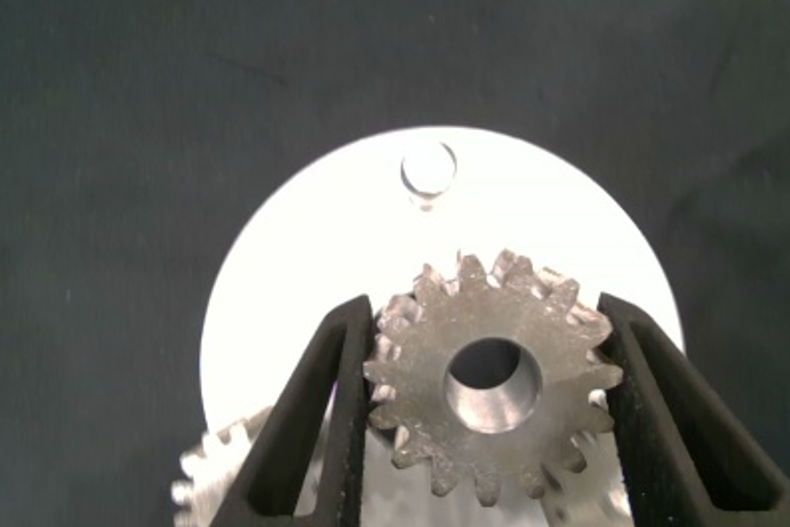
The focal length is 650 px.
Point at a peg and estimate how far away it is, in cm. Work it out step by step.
Pixel: (427, 174)
Endpoints: (410, 191), (449, 151)
Span in the image = √((449 − 410)² + (191 − 151)²) = 56 px
Actual span ≈ 1.3 cm
Distance from the camera = focal length × actual span ÷ span in the image = 650 × 1.3 ÷ 56 = 15.1 cm
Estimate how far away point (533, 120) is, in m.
0.185
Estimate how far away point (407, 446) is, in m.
0.104
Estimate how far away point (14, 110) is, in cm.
19.0
